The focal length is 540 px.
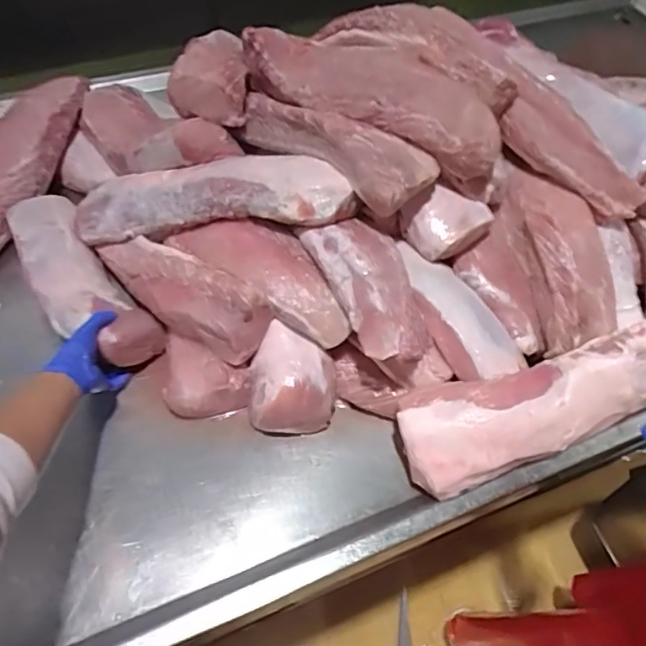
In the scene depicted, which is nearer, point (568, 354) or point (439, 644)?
point (568, 354)

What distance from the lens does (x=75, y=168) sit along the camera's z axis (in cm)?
108.9

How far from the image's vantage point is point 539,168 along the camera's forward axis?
88.4 centimetres

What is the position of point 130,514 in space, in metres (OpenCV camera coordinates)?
(-0.255, 0.254, 0.717)

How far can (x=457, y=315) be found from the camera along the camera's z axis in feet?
2.509

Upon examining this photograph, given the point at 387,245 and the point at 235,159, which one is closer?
the point at 387,245

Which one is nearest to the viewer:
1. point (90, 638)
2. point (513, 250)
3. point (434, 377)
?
point (90, 638)

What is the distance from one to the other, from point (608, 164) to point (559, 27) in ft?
2.903

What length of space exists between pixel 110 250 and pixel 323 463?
509mm

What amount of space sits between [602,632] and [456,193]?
2.219 feet

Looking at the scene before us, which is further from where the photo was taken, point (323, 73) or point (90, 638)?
point (323, 73)

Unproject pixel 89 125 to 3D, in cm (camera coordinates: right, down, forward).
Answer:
(-45.8, -38.7, 106.1)

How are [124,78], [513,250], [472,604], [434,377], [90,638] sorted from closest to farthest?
[90,638] < [434,377] < [513,250] < [124,78] < [472,604]

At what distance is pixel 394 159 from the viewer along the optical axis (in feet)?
2.467

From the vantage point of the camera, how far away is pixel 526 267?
0.840m

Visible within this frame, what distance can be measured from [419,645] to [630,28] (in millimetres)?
1666

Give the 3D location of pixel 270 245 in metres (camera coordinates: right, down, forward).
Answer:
(-0.078, -0.116, 0.806)

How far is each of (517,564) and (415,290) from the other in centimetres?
100.9

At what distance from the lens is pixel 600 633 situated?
0.786 meters

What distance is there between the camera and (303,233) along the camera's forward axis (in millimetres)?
790

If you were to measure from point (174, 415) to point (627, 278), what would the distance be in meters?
0.735

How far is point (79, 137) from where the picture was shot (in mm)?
1094

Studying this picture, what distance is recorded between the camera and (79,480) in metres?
0.810
